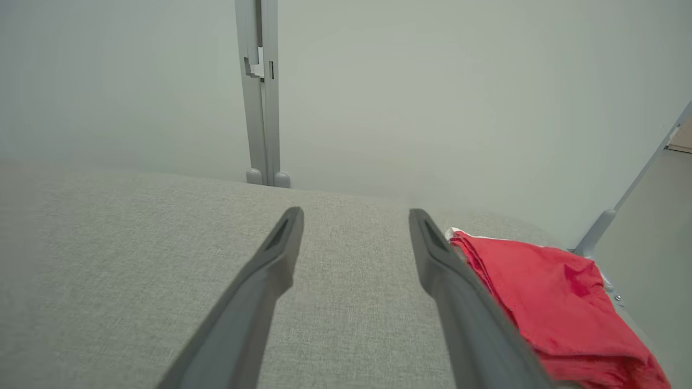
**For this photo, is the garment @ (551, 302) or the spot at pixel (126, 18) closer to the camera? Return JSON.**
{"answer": "garment @ (551, 302)"}

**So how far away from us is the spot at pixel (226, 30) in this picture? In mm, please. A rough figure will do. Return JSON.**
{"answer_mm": 532}

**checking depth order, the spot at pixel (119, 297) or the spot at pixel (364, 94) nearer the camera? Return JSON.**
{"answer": "spot at pixel (119, 297)"}

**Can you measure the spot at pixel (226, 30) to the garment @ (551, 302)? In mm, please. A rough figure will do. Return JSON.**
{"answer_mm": 669}

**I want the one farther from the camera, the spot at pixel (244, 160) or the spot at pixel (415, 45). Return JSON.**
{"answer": "spot at pixel (244, 160)"}

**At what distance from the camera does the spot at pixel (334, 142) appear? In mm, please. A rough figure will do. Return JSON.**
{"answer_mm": 657}

